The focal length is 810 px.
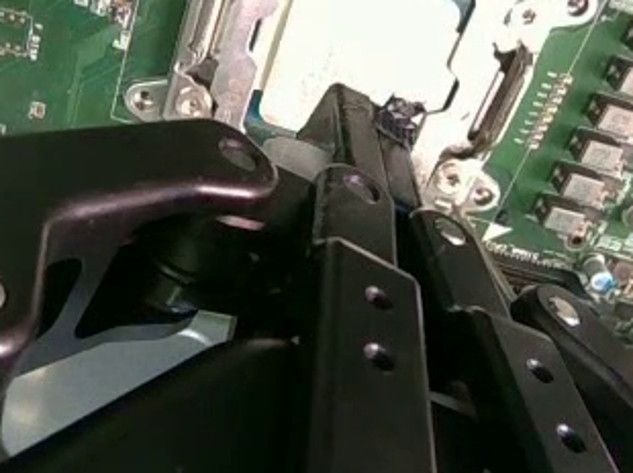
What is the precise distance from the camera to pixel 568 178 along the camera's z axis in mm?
213

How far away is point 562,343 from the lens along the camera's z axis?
11.2 cm

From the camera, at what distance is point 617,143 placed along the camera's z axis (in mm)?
208

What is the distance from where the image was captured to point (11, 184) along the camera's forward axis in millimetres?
84

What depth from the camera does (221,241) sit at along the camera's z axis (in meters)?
0.11

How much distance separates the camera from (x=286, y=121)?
0.20 m

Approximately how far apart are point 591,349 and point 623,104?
0.360 feet

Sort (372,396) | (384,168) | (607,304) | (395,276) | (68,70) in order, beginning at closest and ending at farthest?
(372,396), (395,276), (384,168), (68,70), (607,304)

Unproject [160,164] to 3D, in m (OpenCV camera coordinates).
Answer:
(-0.020, -0.009, 0.100)

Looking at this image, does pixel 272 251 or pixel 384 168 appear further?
pixel 384 168

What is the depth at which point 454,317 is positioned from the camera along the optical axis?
106 millimetres

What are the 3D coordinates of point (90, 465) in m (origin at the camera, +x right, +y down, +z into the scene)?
(-0.019, 0.019, 0.067)

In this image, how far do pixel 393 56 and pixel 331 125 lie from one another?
0.05 m

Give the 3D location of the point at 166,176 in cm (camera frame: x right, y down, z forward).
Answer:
(-1.9, -0.7, 9.9)

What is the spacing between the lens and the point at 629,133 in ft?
0.67

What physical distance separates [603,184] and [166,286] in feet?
0.48

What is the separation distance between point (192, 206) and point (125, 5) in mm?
106

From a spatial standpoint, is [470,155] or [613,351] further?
[470,155]

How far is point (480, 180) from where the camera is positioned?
217 mm

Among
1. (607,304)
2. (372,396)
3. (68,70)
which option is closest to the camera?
(372,396)

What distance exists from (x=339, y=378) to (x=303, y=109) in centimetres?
12.5

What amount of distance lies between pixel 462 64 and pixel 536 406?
0.12 m
